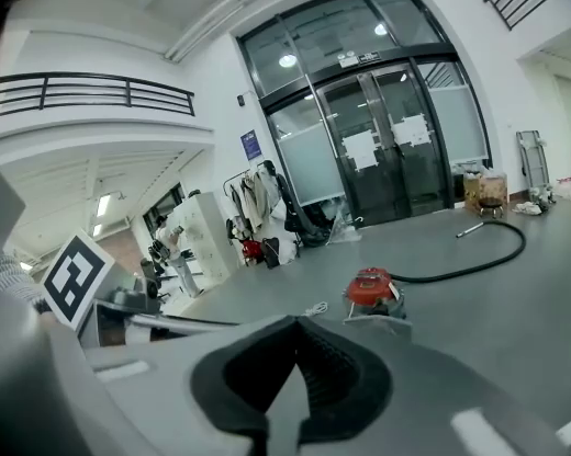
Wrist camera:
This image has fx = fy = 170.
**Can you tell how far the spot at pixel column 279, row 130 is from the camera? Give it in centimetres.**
Roughly 274 cm from the viewpoint.

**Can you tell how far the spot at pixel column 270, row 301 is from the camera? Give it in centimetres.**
Roughly 161 cm from the viewpoint.

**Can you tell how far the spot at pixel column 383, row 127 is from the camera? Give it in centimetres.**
Roughly 207 cm from the viewpoint.

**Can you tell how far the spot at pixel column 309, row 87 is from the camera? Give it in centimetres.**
Roughly 223 cm from the viewpoint.

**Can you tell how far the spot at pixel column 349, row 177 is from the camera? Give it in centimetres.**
Roughly 250 cm from the viewpoint.

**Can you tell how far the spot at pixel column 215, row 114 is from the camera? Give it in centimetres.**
Roughly 268 cm from the viewpoint.

